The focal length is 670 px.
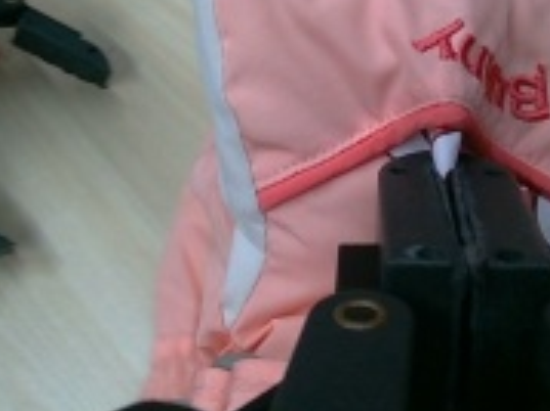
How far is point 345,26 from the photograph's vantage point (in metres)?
0.105

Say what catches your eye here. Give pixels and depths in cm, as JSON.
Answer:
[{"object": "pink glove", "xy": [443, 35], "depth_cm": 9.9}]

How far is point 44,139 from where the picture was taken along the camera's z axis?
1.006 ft

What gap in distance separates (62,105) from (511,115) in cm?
24.0

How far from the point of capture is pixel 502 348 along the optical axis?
76 millimetres

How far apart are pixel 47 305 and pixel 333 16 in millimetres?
203

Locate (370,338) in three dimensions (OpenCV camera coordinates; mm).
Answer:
(10, 13, 67)

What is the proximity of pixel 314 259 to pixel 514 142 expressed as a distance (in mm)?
42

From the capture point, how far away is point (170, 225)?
266 millimetres

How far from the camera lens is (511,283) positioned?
74mm

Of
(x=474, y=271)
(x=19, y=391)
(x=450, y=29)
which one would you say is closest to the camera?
(x=474, y=271)

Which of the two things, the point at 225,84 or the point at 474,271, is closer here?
the point at 474,271

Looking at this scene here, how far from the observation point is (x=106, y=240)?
10.78 inches

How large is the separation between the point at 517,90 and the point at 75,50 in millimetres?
218

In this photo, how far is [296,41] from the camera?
107 millimetres

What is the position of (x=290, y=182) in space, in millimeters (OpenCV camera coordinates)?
(3, -4, 114)

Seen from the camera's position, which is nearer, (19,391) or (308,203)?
(308,203)

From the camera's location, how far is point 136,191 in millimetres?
278
